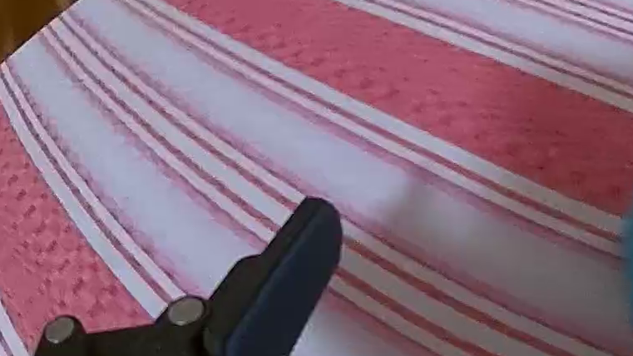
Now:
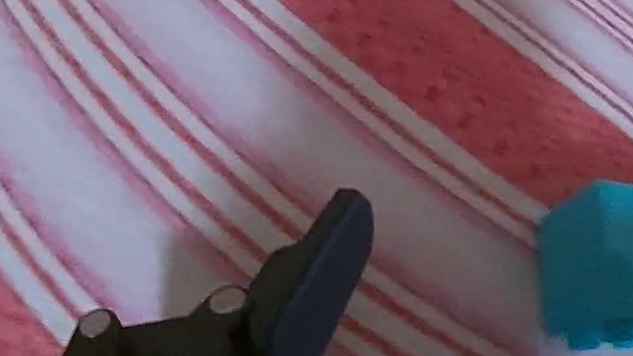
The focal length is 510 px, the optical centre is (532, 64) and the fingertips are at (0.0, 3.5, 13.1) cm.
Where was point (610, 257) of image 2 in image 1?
out of view
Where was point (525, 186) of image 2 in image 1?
[608, 206]
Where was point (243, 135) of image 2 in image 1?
[355, 209]
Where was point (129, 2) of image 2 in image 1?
[252, 132]
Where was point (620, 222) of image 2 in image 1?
out of view
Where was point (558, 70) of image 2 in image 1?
[625, 101]
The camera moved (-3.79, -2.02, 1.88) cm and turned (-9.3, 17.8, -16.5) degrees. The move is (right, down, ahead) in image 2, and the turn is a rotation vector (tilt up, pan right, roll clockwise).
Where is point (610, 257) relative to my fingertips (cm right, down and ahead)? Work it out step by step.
Same point in image 1: out of view, so can't triangulate
Depth ≈ 12.0 cm
Right of the camera ≈ 1.9 cm
Down from the camera ≈ 4.8 cm
Offset = (right, down, depth) − fingertips = (1.9, 4.8, 12.0) − (0.0, 3.5, 13.1) = (1.9, 1.3, -1.1) cm
Between the fingers? maybe
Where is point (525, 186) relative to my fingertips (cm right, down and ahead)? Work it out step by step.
Same point in image 1: (608, 206)
Lens distortion: small
With the camera's turn undone = (608, 206) rotated by (9.3, -17.8, 16.5) degrees = (419, 114)
Disparity in x = 419 − 525 = -106 px
Pixels from centre = 419 − 532 = -113 px
Depth = (focal length × move right − pixels from centre × move ahead) / disparity = (510 × (-3.79) − (-113) × 1.88) / (-106) = (-1932.9 − (-212.44)) / (-106) = -1720.46 / (-106) = 16.2 cm
Right of the camera = (x − centre x) × depth / focal length = (525 − 532) × 16.2 / 510 = -0.2 cm
Down from the camera = (y − centre y) × depth / focal length = (186 − 64) × 16.2 / 510 = 3.9 cm
Offset = (right, down, depth) − fingertips = (-0.2, 3.9, 16.2) − (0.0, 3.5, 13.1) = (-0.2, 0.4, 3.1) cm
Between the fingers? no
